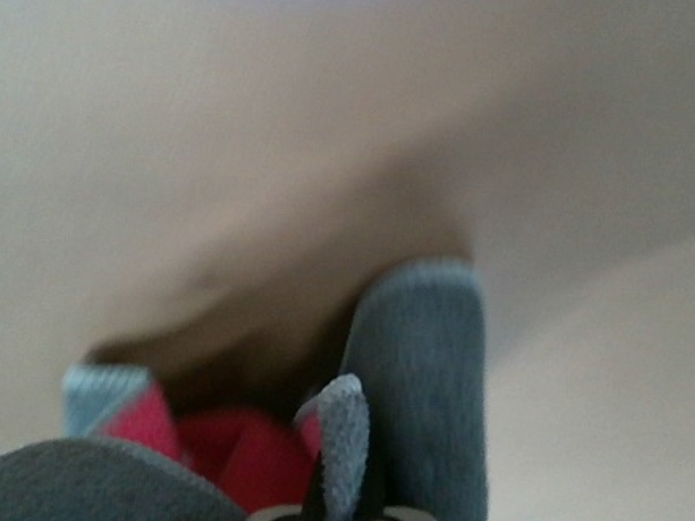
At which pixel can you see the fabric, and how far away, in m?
[415, 369], 0.169 m

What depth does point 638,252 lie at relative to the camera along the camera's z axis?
0.197 meters

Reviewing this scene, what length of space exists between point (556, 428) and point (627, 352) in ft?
0.152

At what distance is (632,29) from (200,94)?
0.114 metres

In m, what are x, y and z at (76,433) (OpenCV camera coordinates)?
(-0.091, 0.059, 0.214)

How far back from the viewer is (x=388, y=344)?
0.578ft

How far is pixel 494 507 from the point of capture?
279 millimetres

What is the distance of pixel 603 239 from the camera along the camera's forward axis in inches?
7.62

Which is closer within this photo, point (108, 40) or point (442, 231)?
point (108, 40)

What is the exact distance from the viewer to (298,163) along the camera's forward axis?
0.568ft

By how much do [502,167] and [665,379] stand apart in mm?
125

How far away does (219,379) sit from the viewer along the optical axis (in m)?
0.220

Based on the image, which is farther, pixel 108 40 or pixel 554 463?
pixel 554 463

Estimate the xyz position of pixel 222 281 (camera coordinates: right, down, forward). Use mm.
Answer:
(-39, 6, 196)

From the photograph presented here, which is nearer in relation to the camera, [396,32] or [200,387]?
[396,32]

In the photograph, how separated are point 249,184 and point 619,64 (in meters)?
0.107

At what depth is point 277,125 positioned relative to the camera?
16.6 cm

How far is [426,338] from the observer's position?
0.174m
